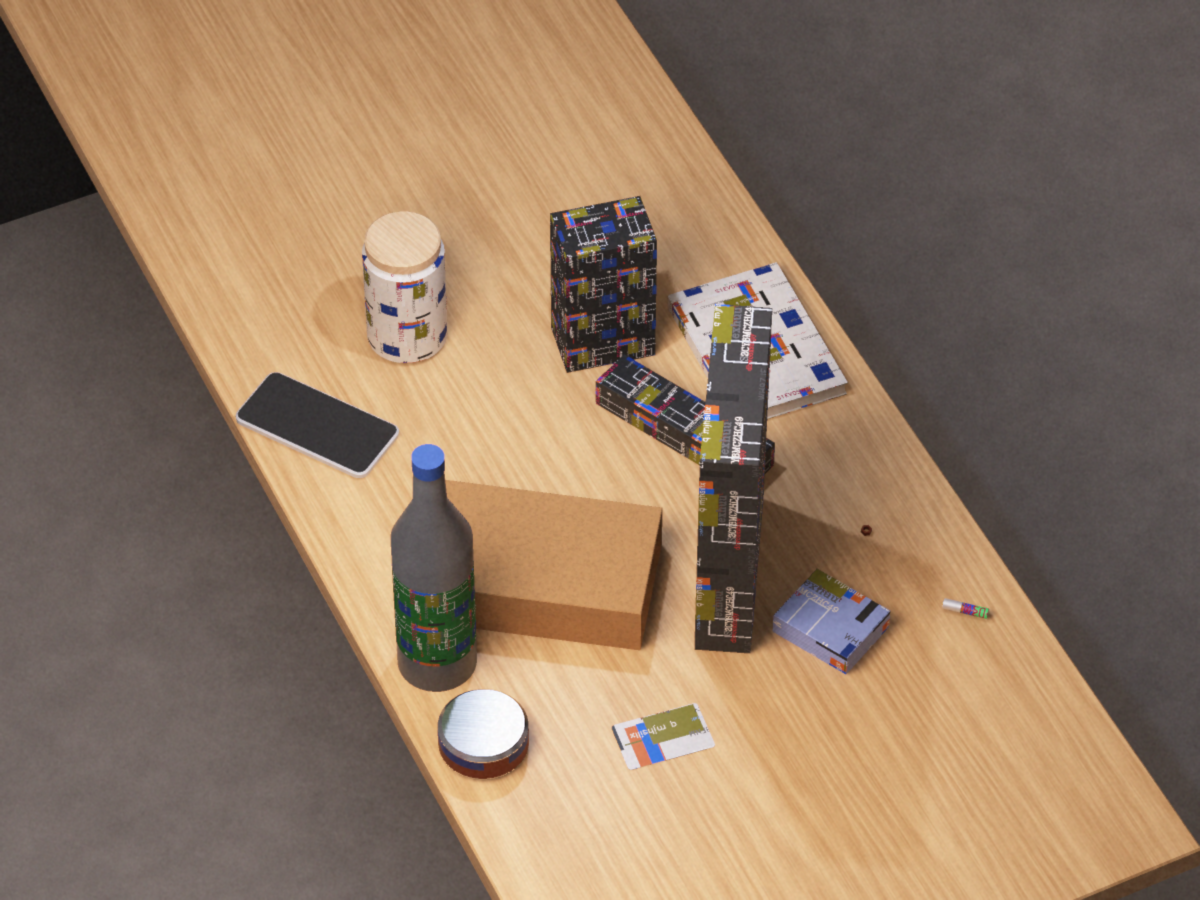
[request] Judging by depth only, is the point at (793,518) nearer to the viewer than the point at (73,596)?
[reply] yep
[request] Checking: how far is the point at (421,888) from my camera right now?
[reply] Around 4.82 m.
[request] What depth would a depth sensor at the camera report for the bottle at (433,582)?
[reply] Roughly 3.96 m from the viewpoint.
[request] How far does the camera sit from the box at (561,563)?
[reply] The camera is 4.11 m from the box at (561,563).
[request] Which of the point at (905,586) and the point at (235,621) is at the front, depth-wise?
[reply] The point at (905,586).
